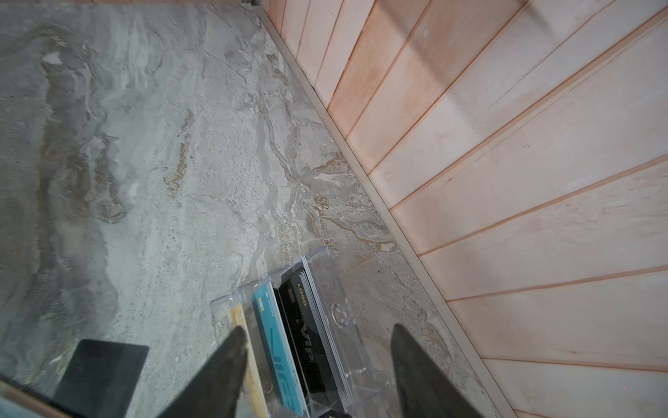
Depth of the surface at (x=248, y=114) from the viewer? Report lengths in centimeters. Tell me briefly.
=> The distance between the lens and the surface at (x=248, y=114) is 34.4cm.
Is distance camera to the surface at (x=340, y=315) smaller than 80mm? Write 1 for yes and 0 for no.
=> 0
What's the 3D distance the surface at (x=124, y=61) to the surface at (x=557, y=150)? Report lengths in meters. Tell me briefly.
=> As the crow flies, the surface at (x=124, y=61) to the surface at (x=557, y=150) is 0.504m.
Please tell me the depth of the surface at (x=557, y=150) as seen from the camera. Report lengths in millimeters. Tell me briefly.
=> From the lens, the surface at (x=557, y=150) is about 200mm away.
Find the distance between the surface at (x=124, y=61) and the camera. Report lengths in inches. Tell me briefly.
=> From the viewpoint of this photo, the surface at (x=124, y=61) is 12.6in away.
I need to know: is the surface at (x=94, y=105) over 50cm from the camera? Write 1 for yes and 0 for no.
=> 0
